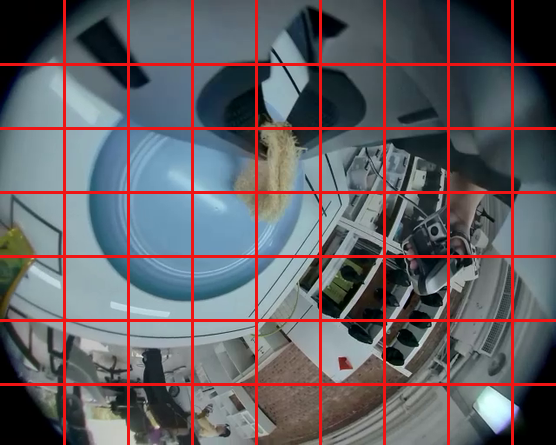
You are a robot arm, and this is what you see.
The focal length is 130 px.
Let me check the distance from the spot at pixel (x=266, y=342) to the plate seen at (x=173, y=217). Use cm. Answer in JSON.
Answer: {"value_cm": 205.2}
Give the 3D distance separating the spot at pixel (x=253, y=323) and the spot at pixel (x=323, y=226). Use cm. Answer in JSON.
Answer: {"value_cm": 38.1}
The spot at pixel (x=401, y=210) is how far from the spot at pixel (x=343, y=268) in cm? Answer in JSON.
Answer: {"value_cm": 97.5}
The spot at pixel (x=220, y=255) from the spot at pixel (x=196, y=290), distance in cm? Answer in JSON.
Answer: {"value_cm": 6.1}
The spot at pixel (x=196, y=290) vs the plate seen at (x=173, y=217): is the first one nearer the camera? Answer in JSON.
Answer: {"value": false}
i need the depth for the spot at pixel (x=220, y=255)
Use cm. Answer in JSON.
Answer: {"value_cm": 18.2}
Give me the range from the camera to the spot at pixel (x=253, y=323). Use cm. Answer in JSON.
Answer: {"value_cm": 36.2}
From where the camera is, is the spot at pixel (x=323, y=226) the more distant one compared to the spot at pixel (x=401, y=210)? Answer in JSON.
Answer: {"value": false}
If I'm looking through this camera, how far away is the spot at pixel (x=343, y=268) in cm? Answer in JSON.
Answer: {"value_cm": 131.3}
